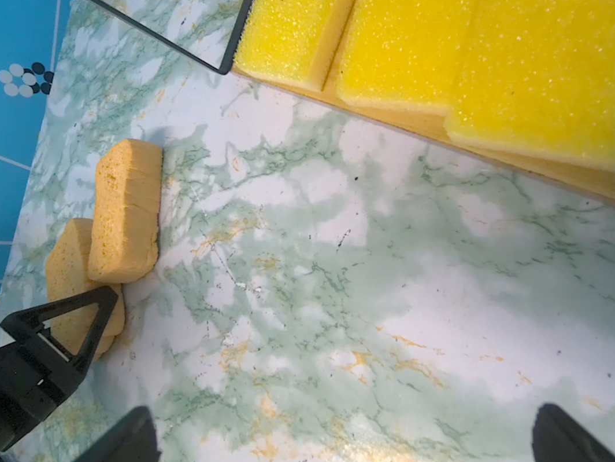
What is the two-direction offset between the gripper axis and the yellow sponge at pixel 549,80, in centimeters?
right 8 centimeters and up 6 centimeters

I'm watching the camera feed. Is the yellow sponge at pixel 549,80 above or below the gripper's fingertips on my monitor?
above

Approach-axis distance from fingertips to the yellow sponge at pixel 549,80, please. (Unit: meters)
~0.09 meters

